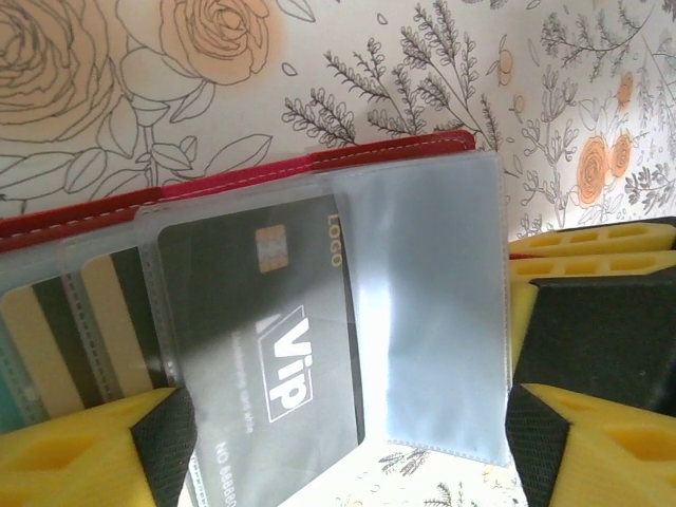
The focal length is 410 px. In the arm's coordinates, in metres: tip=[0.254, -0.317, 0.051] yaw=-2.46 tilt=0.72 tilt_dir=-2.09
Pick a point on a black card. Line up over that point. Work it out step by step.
Black card: at (265, 360)
Where the gripper would land: (292, 367)
Offset right in the image ≈ -0.008 m
Offset up in the image ≈ 0.006 m
Image right, in the arm's axes = (cos(yaw), sin(yaw)) = (cos(-2.46), sin(-2.46)) = (-0.777, -0.630)
Image up, in the arm's axes = (-sin(yaw), cos(yaw)) = (0.630, -0.777)
Move = offset right × image right + offset up × image up = -0.008 × (-0.777, -0.630) + 0.006 × (0.630, -0.777) = (0.010, 0.000) m
New position = tip + move = (0.254, -0.317) + (0.010, 0.000) = (0.264, -0.317) m
Distance to move = √(0.010² + 0.000²) = 0.010 m
Lined up to begin with (within 0.02 m)? 0.010 < 0.02, so yes
